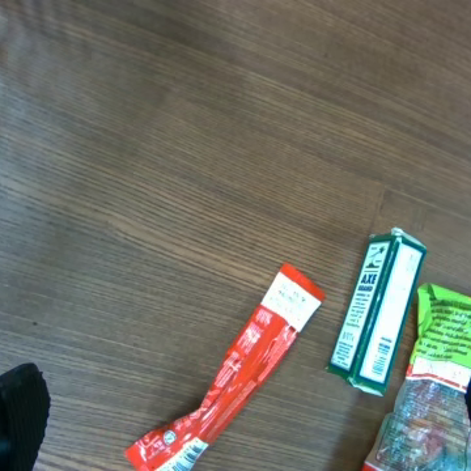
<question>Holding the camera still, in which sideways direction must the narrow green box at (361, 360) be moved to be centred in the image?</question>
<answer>left</answer>
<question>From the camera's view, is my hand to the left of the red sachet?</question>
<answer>nope</answer>
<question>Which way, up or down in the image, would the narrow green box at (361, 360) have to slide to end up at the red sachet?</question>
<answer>down</answer>
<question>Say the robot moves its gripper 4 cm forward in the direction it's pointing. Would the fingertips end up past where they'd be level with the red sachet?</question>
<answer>nope</answer>
